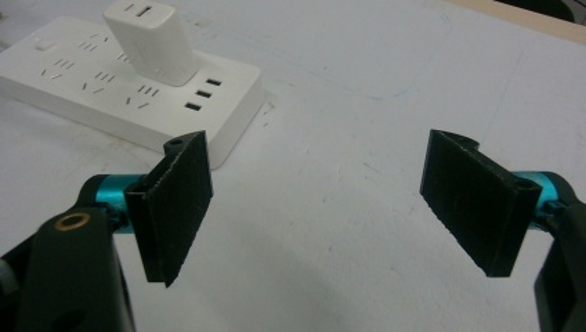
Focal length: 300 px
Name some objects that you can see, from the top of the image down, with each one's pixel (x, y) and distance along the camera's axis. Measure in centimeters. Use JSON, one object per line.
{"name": "white plug adapter", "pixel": [149, 33], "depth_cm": 18.8}
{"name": "white power strip", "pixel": [72, 68], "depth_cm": 23.8}

